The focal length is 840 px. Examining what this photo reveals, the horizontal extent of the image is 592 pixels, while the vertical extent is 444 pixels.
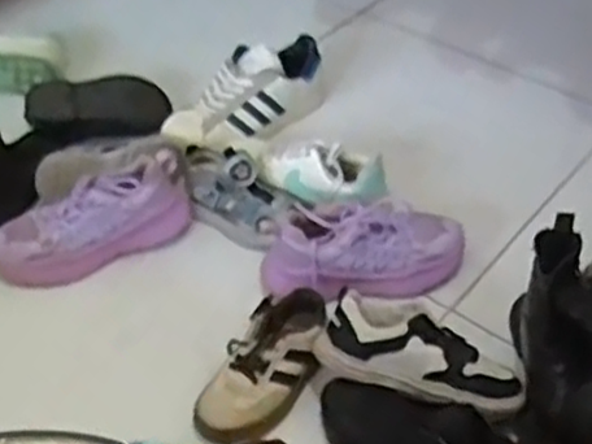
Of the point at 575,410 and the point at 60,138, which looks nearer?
the point at 575,410

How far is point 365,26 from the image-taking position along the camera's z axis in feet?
4.888

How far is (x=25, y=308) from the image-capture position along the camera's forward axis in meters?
1.065

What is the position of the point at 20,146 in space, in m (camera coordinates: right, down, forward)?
(-0.380, -0.105, 1.157)

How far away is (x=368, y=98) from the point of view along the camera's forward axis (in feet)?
4.943

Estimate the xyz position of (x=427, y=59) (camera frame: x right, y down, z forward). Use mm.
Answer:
(228, -282, 1466)

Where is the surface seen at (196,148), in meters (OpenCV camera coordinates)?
(-0.136, -0.100, 1.152)

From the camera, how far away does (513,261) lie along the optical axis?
48.82 inches

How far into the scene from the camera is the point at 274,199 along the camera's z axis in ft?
3.616

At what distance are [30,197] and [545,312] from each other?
0.668 meters

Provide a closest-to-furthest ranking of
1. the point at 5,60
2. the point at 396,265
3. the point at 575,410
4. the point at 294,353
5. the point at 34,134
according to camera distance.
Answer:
the point at 575,410 → the point at 294,353 → the point at 396,265 → the point at 34,134 → the point at 5,60

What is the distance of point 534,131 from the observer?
4.630 feet

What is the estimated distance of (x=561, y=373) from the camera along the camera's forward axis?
2.851 feet

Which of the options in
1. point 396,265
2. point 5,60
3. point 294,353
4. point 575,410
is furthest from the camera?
point 5,60

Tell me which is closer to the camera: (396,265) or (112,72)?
(396,265)

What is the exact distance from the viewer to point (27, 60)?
1.310 m

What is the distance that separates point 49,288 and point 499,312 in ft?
2.077

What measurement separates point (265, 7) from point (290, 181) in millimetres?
573

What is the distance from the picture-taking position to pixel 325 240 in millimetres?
1026

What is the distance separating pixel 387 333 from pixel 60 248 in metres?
0.430

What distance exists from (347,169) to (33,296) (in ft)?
1.439

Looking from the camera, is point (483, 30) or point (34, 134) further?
point (483, 30)

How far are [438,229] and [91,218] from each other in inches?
17.05
